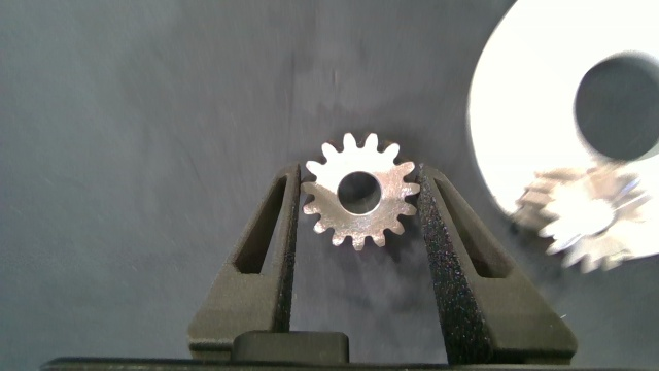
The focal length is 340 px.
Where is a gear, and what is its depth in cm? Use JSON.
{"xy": [365, 225], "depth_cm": 13.3}
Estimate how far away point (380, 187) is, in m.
0.13
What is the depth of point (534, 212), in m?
0.14
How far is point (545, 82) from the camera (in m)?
0.15
